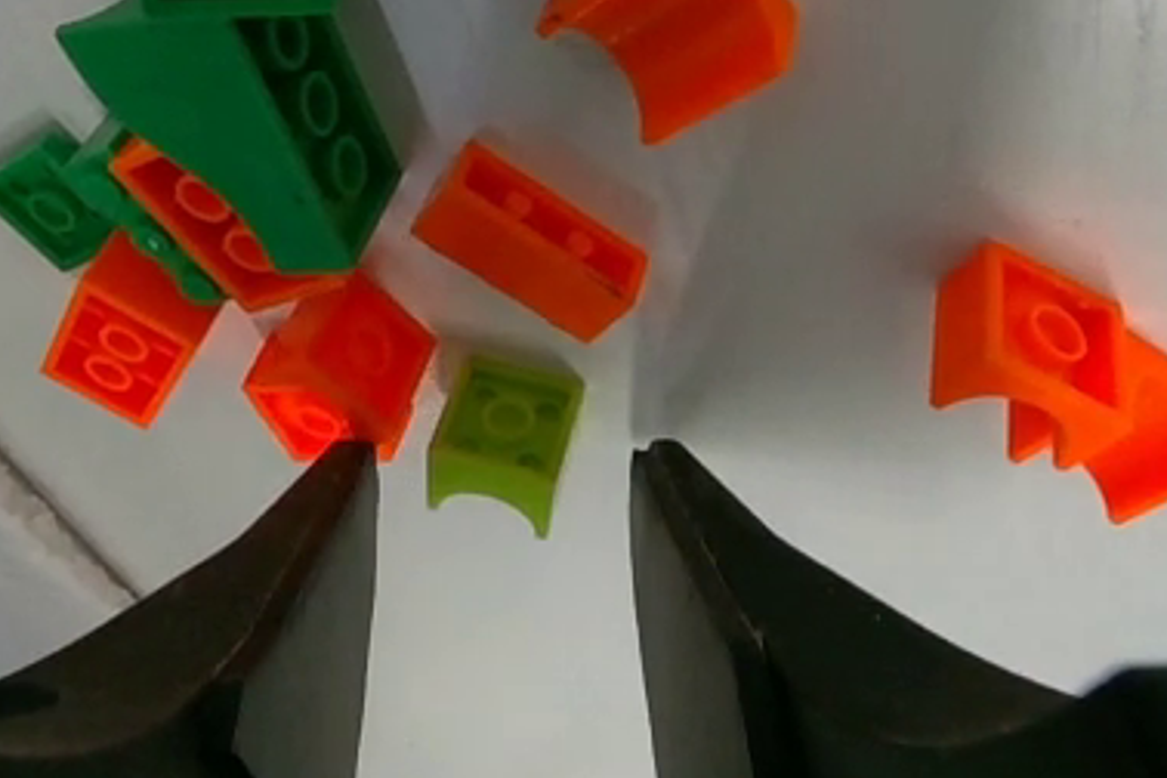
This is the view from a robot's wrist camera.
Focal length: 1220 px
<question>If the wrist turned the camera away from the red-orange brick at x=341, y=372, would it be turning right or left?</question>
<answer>right</answer>
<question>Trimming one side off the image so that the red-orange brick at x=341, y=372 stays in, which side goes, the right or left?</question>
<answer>right</answer>
